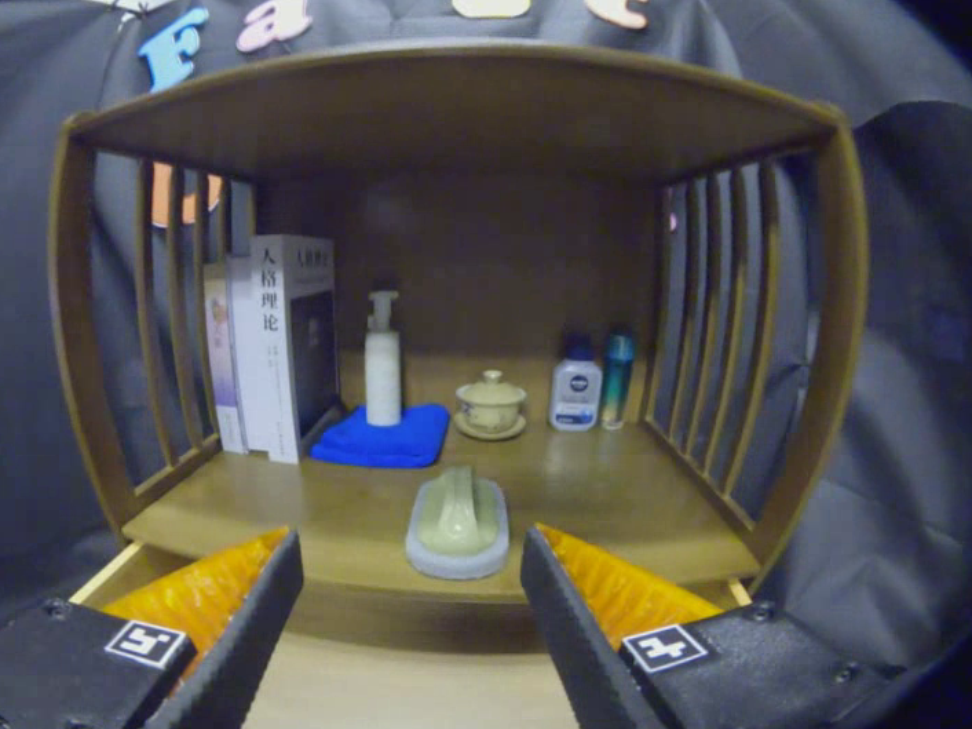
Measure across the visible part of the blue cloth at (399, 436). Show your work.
True size ~ 14.0 cm
Edge pixels: (322, 436), (445, 436)
Size in pixels = 445 - 322 = 123 px
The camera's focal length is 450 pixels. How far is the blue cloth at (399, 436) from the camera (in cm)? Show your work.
Depth = focal length * true size / size in pixels = 450 * 14.0 / 123 = 51.2 cm
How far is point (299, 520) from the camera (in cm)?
34.7
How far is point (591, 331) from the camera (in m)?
0.544
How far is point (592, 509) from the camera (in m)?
0.361
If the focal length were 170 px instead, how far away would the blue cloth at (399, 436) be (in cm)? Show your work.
Depth = focal length * true size / size in pixels = 170 * 14.0 / 123 = 19.3 cm
